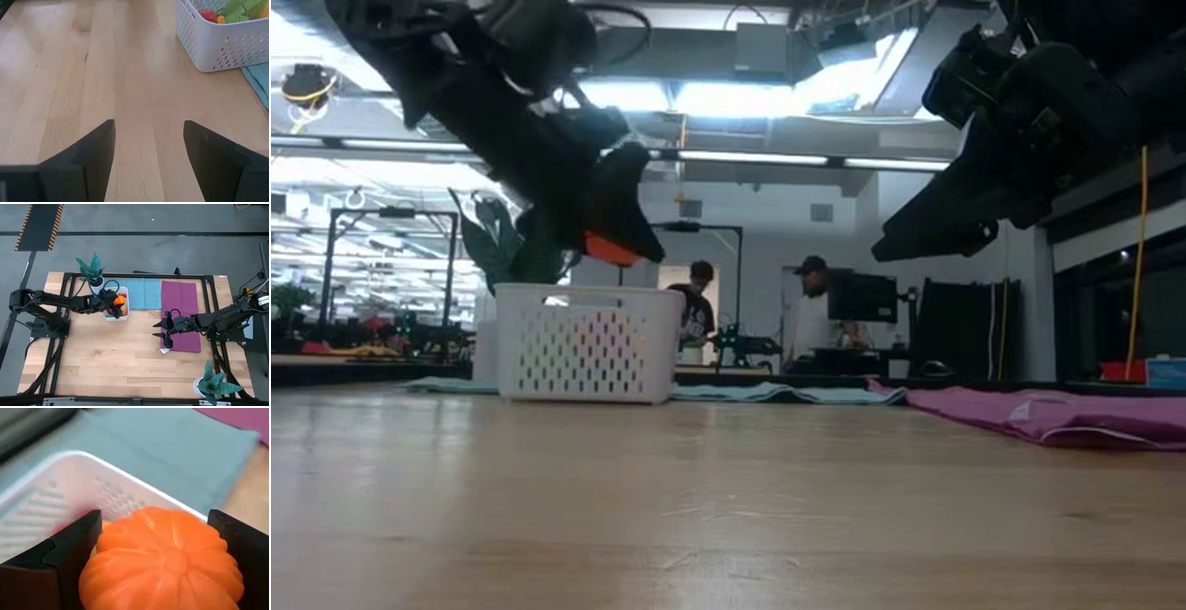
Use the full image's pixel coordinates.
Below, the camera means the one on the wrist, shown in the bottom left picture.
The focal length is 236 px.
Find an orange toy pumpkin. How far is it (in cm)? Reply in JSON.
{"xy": [161, 560], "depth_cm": 6.4}
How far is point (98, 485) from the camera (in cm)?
20.1
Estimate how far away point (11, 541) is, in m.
0.181
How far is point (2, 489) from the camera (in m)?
0.263
